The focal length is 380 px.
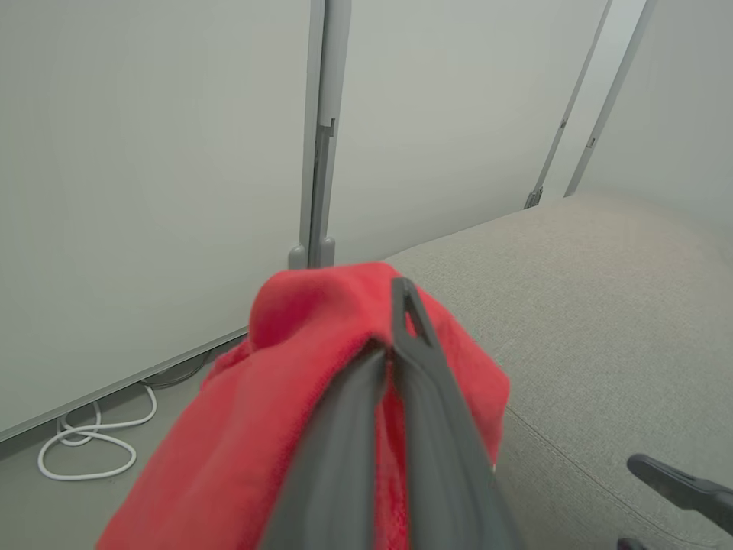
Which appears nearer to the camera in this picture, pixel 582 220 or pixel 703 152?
pixel 582 220

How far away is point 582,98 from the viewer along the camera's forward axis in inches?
50.90

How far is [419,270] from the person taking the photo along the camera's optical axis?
577 mm

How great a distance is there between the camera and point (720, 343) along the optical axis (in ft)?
1.621

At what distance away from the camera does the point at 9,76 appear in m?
0.401

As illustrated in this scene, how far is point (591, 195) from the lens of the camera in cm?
102.5

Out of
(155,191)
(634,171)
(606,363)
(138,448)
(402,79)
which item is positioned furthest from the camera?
(634,171)

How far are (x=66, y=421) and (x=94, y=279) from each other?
1.008 feet

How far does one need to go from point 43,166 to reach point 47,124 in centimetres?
5.2

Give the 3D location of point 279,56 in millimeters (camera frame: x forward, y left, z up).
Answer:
(577, 136, 341)

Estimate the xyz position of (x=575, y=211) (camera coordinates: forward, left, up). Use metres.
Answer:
(0.865, -0.510, 0.156)

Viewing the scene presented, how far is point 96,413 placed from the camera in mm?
708

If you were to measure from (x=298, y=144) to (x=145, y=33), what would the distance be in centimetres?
27.5

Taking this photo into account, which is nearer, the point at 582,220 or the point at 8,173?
the point at 8,173

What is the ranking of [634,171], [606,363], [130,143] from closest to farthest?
1. [606,363]
2. [130,143]
3. [634,171]

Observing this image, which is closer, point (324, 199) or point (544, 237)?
point (544, 237)

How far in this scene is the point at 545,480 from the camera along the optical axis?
1.191ft

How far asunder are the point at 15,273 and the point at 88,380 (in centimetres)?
22.8

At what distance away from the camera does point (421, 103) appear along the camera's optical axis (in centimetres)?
82.4

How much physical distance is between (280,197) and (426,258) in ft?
0.999

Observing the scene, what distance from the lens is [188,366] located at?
81.8 centimetres

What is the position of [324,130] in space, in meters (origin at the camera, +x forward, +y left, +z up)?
(0.702, 0.079, 0.273)

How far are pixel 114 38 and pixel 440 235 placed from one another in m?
0.935
